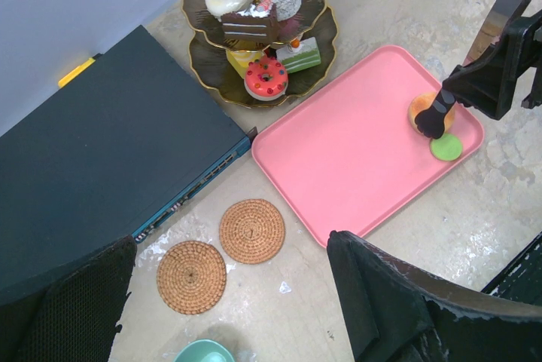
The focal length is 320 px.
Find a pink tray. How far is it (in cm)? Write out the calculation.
Location: (348, 173)
Edge pixels: (326, 87), (411, 199)
Size in pixels = √((411 − 326)² + (199 − 87)²) = 141 px
Actual size ≈ 22.0 cm
Depth = focal length × actual size ÷ size in pixels = 320 × 22.0 ÷ 141 = 49.9 cm
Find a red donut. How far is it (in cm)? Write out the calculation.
Location: (266, 75)
Edge pixels: (266, 56), (266, 100)
Size in pixels = 100 − 56 = 44 px
Actual size ≈ 7.1 cm
Depth = focal length × actual size ÷ size in pixels = 320 × 7.1 ÷ 44 = 51.6 cm
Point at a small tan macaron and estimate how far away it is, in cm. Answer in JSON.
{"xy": [421, 103], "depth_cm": 48.1}
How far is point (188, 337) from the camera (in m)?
0.467
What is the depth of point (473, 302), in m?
0.066
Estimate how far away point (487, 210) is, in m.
0.462
